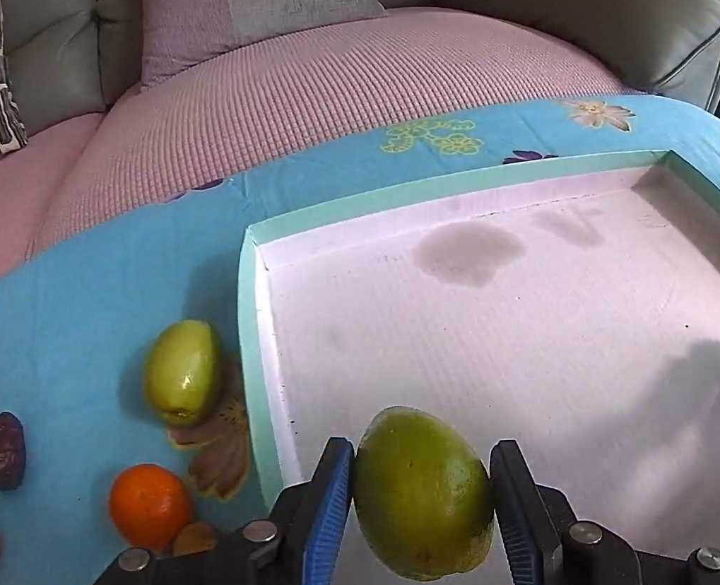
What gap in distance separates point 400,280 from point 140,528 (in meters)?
0.167

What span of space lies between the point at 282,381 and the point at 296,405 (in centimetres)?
1.4

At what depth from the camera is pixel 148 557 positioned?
65 mm

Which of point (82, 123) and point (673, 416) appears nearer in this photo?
point (673, 416)

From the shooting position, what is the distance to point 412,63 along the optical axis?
43.4 cm

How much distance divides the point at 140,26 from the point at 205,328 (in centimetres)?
79.7

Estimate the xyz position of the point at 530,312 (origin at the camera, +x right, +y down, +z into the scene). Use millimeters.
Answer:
(81, 9, 197)

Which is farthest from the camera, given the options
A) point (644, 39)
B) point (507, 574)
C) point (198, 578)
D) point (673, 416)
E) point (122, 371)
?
point (644, 39)

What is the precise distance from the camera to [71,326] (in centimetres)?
23.9

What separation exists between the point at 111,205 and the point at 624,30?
63.6 cm

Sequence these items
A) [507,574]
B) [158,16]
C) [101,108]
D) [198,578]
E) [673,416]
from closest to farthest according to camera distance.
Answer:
[198,578] → [507,574] → [673,416] → [158,16] → [101,108]

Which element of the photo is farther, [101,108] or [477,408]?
[101,108]

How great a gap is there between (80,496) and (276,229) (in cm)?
17.1

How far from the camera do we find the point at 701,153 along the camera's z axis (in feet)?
0.941

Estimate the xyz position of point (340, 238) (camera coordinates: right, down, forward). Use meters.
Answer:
(-0.011, -0.030, 0.238)

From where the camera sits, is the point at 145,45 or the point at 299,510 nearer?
the point at 299,510

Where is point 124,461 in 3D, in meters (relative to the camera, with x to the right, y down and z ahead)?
(-0.116, 0.076, 0.176)

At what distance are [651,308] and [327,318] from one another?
0.546 feet

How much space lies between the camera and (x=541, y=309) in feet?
0.646

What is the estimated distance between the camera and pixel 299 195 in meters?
0.288

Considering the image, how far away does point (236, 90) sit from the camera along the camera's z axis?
17.68 inches

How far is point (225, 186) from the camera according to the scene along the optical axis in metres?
0.315

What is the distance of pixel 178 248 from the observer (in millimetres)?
272
